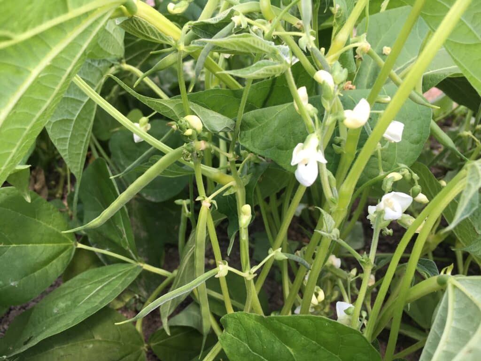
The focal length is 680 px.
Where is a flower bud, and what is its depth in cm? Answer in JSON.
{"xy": [357, 115], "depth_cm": 32.9}
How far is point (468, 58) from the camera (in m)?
0.375
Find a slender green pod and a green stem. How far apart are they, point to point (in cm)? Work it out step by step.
Slender green pod: pixel (201, 268), depth ≈ 40.4 cm
Green stem: pixel (403, 247), depth ≈ 36.1 cm
Gap in the image plane ≈ 11.1 cm
Depth gap = 40.4 − 36.1 = 4.3 cm
Distance = √(gap in the image plane² + depth gap²) = √(11.1² + 4.3²) = 11.9 cm
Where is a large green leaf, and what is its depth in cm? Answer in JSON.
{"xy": [297, 132], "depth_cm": 41.5}
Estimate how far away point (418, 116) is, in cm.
42.6
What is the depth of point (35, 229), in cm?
51.3
